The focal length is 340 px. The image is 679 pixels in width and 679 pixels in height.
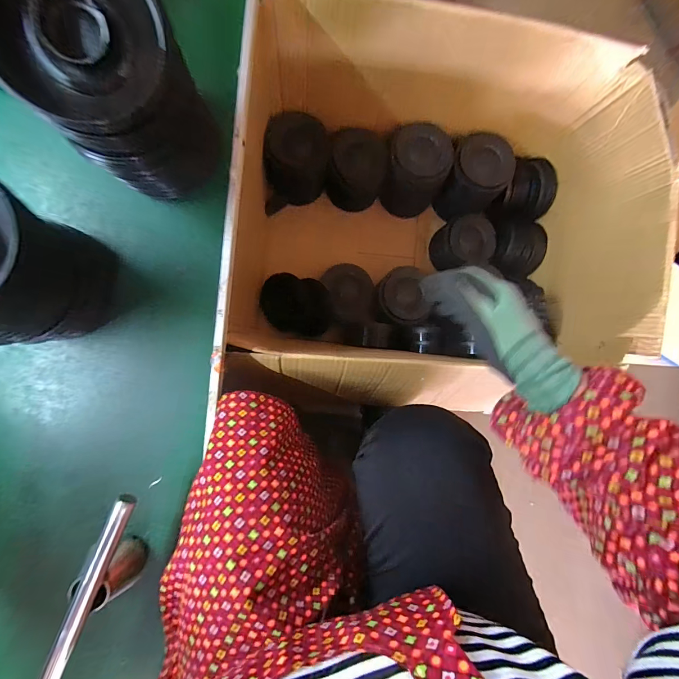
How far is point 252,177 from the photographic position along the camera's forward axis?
0.69 metres

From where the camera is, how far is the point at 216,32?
0.54 metres

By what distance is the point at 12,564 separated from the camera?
0.39 meters

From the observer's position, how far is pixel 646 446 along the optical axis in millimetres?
253

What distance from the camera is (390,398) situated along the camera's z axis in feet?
1.82

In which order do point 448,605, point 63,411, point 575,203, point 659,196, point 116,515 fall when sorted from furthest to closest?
point 575,203, point 659,196, point 63,411, point 116,515, point 448,605

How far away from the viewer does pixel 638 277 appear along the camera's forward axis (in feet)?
1.76

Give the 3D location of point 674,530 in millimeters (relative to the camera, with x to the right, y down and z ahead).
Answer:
(240, 137, 242)

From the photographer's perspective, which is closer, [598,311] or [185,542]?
[185,542]

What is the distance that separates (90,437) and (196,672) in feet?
0.85

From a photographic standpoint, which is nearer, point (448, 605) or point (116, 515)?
point (448, 605)

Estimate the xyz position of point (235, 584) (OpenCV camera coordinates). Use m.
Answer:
(-0.092, 0.217, 0.300)

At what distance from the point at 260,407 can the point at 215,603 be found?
0.18 metres

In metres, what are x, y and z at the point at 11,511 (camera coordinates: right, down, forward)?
(-0.368, 0.193, 0.380)

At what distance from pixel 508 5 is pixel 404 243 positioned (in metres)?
1.13

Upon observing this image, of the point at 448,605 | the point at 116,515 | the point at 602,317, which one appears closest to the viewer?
the point at 448,605

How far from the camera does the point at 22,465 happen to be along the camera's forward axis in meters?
0.38

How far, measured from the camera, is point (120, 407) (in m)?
0.39

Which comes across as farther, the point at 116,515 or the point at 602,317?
the point at 602,317

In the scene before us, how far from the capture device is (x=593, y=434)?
0.849 ft

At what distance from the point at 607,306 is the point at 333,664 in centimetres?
64.9

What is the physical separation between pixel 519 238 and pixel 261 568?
75.7 cm

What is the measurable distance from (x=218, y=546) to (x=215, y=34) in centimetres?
71.5
